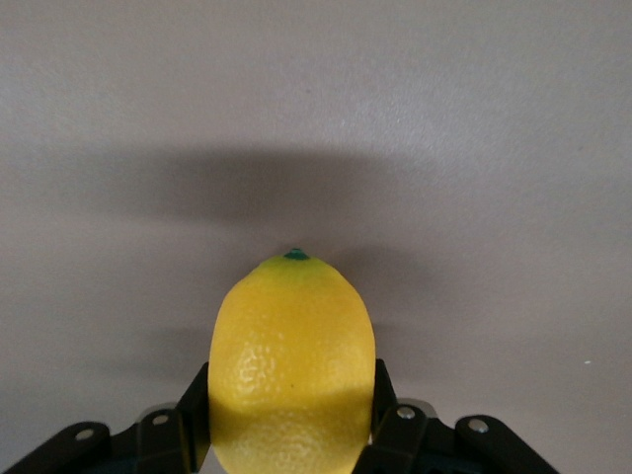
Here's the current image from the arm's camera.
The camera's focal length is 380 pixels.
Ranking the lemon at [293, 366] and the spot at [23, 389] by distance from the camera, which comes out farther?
the spot at [23, 389]
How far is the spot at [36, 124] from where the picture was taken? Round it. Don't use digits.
seventeen centimetres
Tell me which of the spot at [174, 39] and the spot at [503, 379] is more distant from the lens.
the spot at [503, 379]
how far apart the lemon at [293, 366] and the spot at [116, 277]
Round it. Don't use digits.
twelve centimetres
